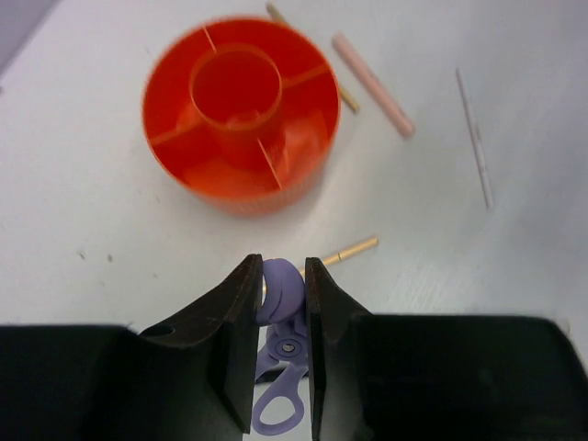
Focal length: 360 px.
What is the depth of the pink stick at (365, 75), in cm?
41.8
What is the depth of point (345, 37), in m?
0.409
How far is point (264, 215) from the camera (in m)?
0.360
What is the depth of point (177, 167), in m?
0.297
